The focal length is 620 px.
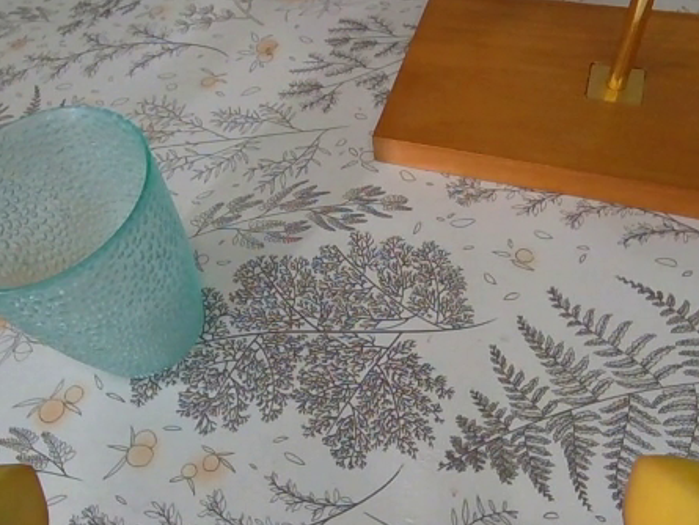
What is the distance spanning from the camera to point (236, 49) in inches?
14.74

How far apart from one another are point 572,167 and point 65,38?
0.33 m

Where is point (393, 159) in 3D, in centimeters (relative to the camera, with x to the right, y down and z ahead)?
(2.2, -5.1, 30.7)

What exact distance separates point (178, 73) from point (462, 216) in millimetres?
199

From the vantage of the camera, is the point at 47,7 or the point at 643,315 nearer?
the point at 643,315

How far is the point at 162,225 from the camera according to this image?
202 mm

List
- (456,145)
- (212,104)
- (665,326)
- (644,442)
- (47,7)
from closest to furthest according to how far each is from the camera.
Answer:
1. (644,442)
2. (665,326)
3. (456,145)
4. (212,104)
5. (47,7)

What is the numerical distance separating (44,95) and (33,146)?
178 mm

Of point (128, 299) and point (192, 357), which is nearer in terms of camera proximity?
point (128, 299)

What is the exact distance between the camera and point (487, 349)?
254 millimetres

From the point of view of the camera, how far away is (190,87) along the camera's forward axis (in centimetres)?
36.0

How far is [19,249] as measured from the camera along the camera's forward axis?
0.744 ft

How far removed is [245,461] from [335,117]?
0.19 meters

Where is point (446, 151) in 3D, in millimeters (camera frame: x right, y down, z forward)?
(46, -52, 292)

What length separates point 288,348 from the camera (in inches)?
10.38

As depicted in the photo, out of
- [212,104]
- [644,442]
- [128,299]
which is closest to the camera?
[128,299]

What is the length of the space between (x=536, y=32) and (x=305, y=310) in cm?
19.4

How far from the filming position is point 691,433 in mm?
229

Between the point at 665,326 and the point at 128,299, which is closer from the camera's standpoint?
the point at 128,299

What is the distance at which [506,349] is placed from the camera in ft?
0.83

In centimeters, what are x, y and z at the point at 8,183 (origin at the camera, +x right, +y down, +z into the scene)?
(-12.6, -2.9, 22.1)

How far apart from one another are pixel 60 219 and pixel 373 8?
0.24 meters

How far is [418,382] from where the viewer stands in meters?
0.25
